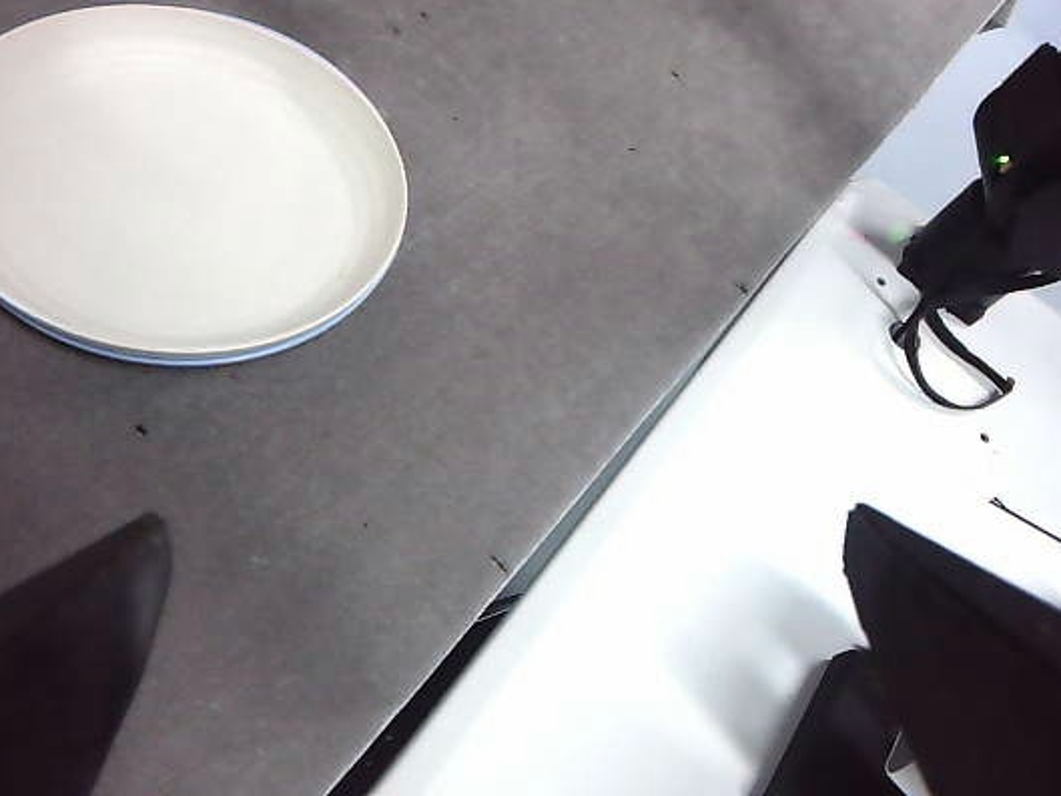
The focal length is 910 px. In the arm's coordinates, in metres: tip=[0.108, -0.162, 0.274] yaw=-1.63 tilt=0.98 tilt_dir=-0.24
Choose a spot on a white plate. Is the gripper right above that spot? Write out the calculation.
White plate: pixel (155, 175)
Spot straight below the gripper: (332, 790)
Gap right in the image: about -0.111 m
Gap up in the image: about 0.256 m
Image right, in the arm's axes = (cos(yaw), sin(yaw)) = (cos(-1.63), sin(-1.63)) = (-0.059, -0.998)
Image up, in the arm's axes = (-sin(yaw), cos(yaw)) = (0.998, -0.059)
Move = gap right * image right + gap up * image up = -0.111 * (-0.059, -0.998) + 0.256 * (0.998, -0.059) = (0.262, 0.096) m
Goal = tip + move = (0.108, -0.162) + (0.262, 0.096) = (0.370, -0.066) m
Length of the move = sqrt(0.262^2 + 0.096^2) = 0.279 m
Lined up (within 0.02 m)? 0.279 >= 0.02, so no
